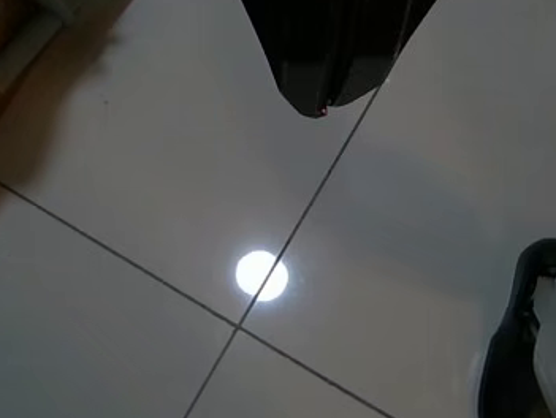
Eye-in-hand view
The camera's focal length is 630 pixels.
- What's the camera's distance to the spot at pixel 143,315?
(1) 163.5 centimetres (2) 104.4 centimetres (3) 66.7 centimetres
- 3
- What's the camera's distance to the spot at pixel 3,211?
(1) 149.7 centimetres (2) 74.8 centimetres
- 2
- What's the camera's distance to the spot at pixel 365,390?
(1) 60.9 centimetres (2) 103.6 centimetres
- 1
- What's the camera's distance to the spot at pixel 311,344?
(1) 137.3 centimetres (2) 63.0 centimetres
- 2
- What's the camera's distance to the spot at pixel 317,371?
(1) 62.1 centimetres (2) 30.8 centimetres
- 1
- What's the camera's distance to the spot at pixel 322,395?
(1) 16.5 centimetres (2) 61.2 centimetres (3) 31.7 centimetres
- 2
